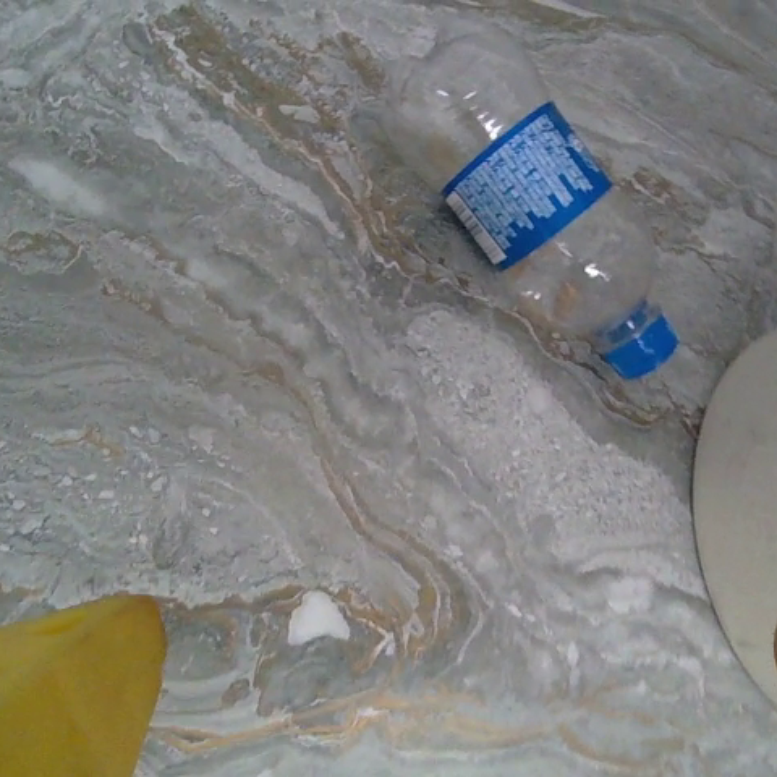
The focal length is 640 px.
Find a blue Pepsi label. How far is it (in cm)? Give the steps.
Location: (538, 178)
Edges: (468, 231), (583, 144)
Size in the image = √((583 - 468)² + (231 - 144)²) = 144 px
Physical size ≈ 5.5 cm
Distance = focal length · physical size / size in the image = 640 · 5.5 / 144 = 24.4 cm
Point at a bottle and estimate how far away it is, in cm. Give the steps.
Location: (473, 120)
Edges: (428, 54), (650, 373)
Size in the image = √((650 - 428)² + (373 - 54)²) = 389 px
Physical size ≈ 15.6 cm
Distance = focal length · physical size / size in the image = 640 · 15.6 / 389 = 25.7 cm
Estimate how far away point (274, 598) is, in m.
0.219
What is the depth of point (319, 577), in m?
0.227
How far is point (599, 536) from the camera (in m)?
0.273
